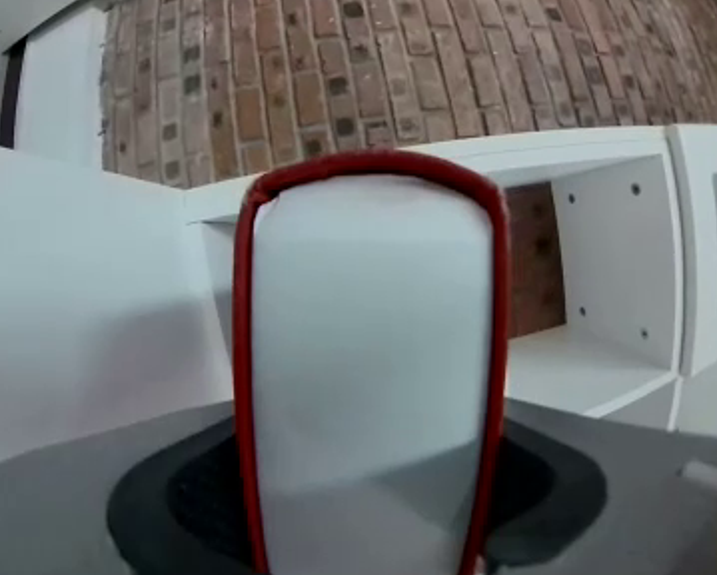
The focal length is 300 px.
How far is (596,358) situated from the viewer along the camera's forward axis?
350 millimetres

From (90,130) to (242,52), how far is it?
15.22 inches

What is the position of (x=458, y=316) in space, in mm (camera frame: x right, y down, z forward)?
(23, 7, 69)

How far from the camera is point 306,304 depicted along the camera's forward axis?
0.229 ft

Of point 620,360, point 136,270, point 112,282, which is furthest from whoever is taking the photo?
point 620,360

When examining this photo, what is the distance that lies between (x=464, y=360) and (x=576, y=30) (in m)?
0.864

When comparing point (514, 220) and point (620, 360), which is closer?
point (620, 360)

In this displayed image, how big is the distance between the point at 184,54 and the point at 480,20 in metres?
0.635

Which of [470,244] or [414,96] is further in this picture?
[414,96]

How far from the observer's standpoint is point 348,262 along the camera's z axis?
0.069 metres

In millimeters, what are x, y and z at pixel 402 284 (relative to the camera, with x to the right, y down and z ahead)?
(10, -1, 69)

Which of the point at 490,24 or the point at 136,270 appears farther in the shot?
the point at 490,24

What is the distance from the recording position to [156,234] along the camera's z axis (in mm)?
192

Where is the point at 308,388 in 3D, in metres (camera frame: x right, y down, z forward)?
(-0.012, 0.024, 0.072)

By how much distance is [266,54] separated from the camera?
476 millimetres

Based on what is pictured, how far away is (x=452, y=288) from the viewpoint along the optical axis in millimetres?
69

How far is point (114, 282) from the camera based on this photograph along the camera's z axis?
149mm

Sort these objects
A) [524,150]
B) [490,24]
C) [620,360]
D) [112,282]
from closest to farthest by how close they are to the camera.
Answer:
[112,282]
[524,150]
[620,360]
[490,24]

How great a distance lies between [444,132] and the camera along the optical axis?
507 millimetres

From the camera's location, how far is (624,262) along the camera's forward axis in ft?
1.056

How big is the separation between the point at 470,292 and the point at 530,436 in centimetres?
4.3

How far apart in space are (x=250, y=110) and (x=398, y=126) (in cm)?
28.5
